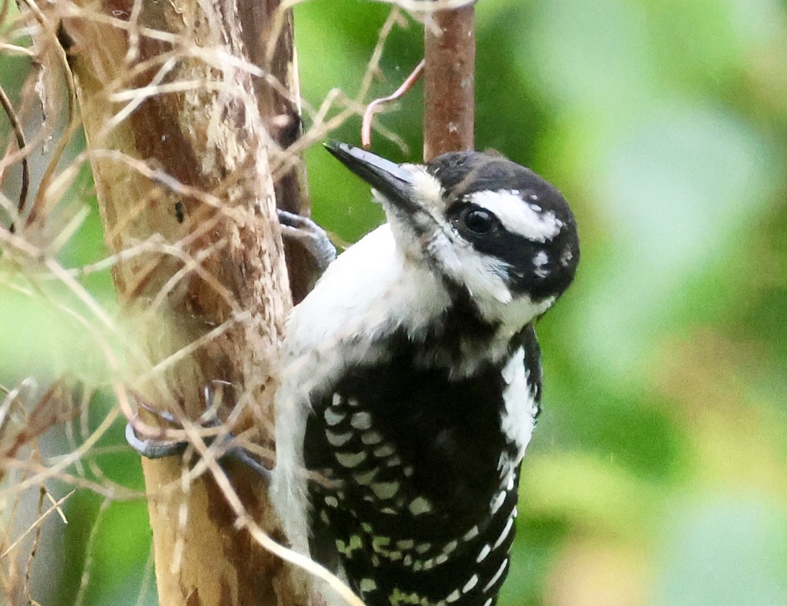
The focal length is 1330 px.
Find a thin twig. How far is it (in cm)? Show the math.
Location: (386, 100)
Opposite edges: (361, 142), (423, 60)
Apparent size = √((423 − 361)² + (142 − 60)²) = 103 px
Real size ≈ 2.4 cm
Depth = focal length × real size / apparent size = 1330 × 2.4 / 103 = 31.0 cm
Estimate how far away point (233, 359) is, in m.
0.300
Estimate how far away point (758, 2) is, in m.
0.405
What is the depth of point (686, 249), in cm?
39.6
